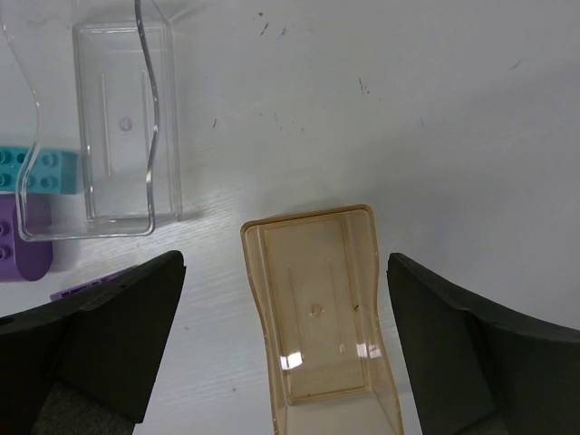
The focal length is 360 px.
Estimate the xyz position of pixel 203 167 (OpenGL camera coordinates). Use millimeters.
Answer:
(-72, 36, -271)

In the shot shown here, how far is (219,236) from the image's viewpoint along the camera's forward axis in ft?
0.900

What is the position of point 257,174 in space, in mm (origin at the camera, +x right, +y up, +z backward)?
(-31, 31, -273)

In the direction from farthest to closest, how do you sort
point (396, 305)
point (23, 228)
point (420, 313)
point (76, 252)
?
1. point (76, 252)
2. point (23, 228)
3. point (396, 305)
4. point (420, 313)

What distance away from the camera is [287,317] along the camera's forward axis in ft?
0.911

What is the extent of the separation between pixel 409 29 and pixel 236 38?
13.3 cm

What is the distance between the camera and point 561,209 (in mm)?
282

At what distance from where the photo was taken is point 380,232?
278 millimetres

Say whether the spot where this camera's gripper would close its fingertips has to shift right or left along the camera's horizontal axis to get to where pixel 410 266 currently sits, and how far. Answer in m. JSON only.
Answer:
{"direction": "right", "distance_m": 0.045}

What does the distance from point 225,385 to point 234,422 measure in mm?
32

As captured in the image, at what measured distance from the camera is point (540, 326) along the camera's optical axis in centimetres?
7.5

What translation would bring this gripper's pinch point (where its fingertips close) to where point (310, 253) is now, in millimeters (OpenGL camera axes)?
(15, -11, -128)

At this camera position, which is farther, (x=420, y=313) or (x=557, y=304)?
(x=557, y=304)

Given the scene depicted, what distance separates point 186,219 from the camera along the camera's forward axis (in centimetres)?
27.3

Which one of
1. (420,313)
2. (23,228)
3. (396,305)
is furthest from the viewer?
(23,228)

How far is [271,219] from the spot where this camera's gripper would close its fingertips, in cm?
11.7

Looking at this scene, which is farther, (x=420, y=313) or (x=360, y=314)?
(x=360, y=314)

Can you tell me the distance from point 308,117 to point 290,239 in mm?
95

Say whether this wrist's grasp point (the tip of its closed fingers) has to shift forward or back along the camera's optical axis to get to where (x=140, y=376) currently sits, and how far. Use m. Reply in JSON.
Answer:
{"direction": "back", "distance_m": 0.039}

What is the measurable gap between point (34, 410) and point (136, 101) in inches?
9.58

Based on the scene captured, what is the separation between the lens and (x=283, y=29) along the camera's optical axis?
26.8 centimetres

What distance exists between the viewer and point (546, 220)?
0.282 meters

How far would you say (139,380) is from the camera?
11.0 centimetres

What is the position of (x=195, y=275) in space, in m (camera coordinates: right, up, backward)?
(-0.080, -0.047, -0.275)

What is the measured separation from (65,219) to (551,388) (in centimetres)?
30.6

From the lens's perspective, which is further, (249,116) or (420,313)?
(249,116)

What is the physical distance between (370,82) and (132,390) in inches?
9.85
